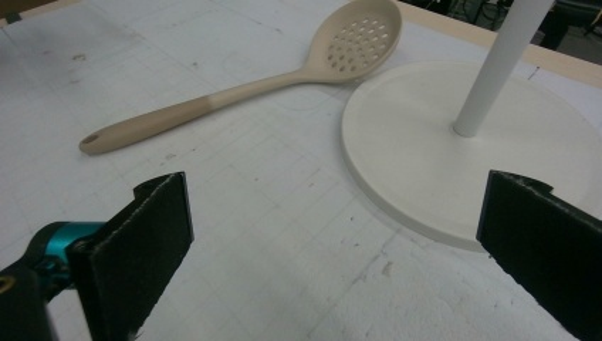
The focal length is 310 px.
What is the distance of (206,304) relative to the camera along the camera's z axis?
0.626ft

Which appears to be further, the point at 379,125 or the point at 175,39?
the point at 175,39

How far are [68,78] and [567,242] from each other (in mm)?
456

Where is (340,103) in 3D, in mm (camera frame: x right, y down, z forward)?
(39, -66, 304)

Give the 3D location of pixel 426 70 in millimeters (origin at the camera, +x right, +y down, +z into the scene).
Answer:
(128, -101, 312)

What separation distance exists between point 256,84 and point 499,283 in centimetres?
26.0

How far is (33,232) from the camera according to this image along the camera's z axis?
23.0 centimetres

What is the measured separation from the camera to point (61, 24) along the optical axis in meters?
0.446

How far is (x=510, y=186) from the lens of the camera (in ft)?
0.252

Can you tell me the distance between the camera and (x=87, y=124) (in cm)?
30.5

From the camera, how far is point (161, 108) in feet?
0.948

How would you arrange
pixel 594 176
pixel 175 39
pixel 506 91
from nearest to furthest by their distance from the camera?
pixel 594 176
pixel 506 91
pixel 175 39

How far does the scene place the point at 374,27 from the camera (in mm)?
320

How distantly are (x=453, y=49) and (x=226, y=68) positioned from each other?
0.862 ft

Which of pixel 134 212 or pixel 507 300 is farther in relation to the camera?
pixel 507 300

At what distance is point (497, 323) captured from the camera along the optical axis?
176 mm

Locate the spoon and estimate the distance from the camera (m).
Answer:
[242, 88], 0.308 m

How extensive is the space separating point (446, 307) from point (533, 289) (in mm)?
125
